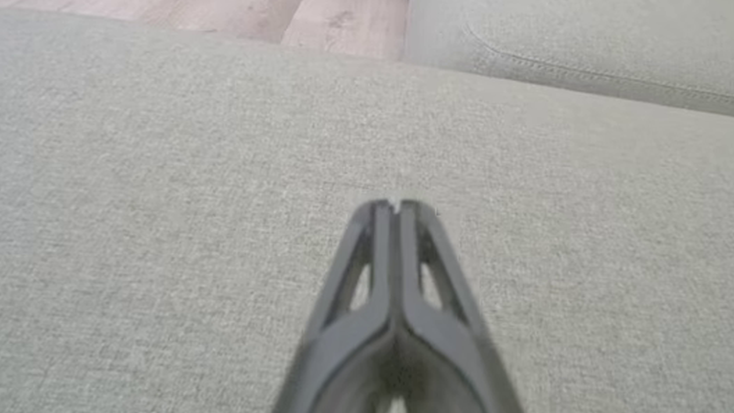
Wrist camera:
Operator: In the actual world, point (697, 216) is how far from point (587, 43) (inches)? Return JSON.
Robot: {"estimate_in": 14.7}
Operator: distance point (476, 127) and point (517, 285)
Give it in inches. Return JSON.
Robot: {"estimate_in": 5.2}
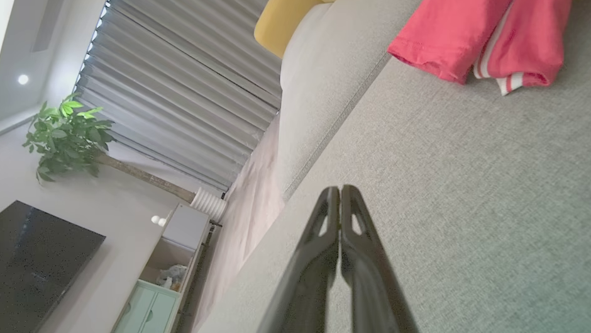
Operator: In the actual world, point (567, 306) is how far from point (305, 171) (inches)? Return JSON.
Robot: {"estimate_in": 22.0}
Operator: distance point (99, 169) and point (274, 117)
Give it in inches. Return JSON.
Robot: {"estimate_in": 75.3}
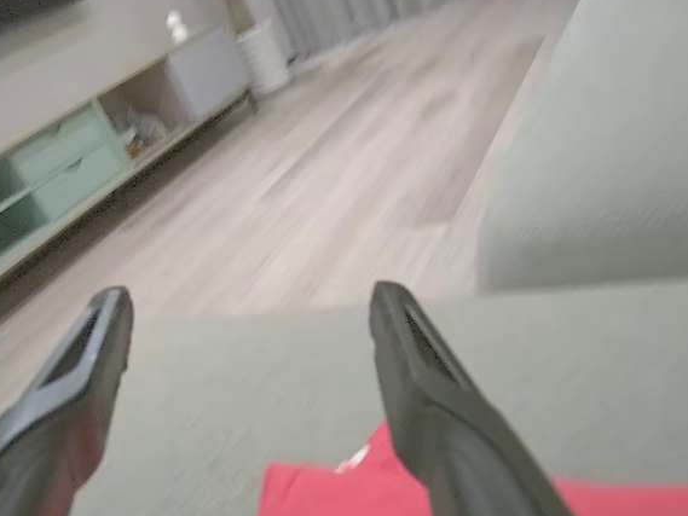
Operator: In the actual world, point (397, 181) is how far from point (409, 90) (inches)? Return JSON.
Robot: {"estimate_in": 31.3}
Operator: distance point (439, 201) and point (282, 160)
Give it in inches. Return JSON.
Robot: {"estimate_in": 35.6}
